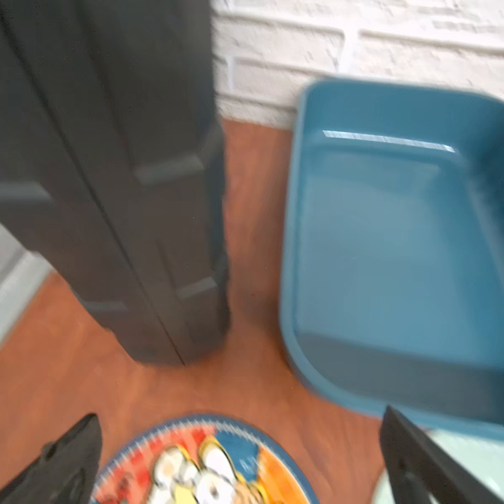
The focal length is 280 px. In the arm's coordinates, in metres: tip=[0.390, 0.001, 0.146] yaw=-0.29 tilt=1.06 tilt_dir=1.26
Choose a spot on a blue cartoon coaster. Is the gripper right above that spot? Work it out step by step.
Blue cartoon coaster: pixel (208, 471)
Going straight down, the gripper lands at: (235, 440)
Offset right in the picture ≈ -0.019 m
Offset up in the picture ≈ -0.018 m
Picture right, in the arm's axes = (cos(yaw), sin(yaw)) = (cos(-0.29), sin(-0.29)) = (0.958, -0.286)
Picture up, in the arm's axes = (-sin(yaw), cos(yaw)) = (0.286, 0.958)
Move = offset right × picture right + offset up × picture up = -0.019 × (0.958, -0.286) + (-0.018) × (0.286, 0.958) = (-0.023, -0.012) m
New position = tip + move = (0.390, 0.001) + (-0.023, -0.012) = (0.367, -0.011) m
Distance to move = √((-0.023)² + (-0.012)²) = 0.026 m
Lined up (within 0.02 m)? 0.026 ≥ 0.02, so no
